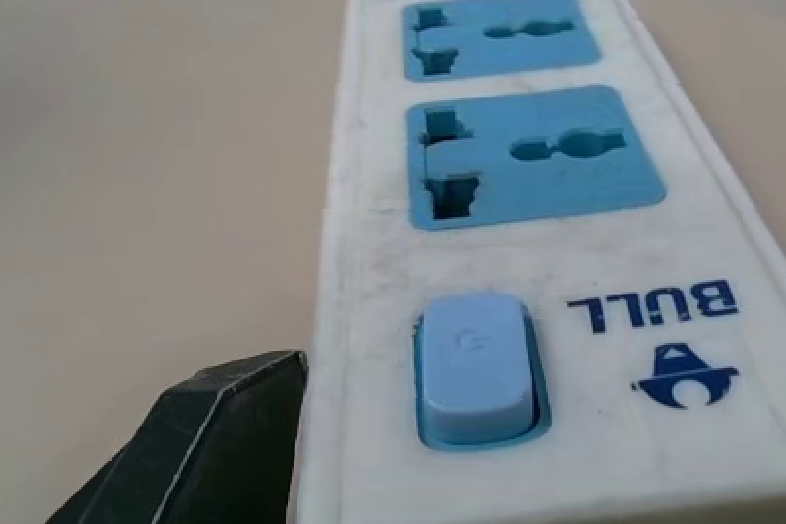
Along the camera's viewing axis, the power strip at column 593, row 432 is 7 cm out.
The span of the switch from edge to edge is 1 cm.
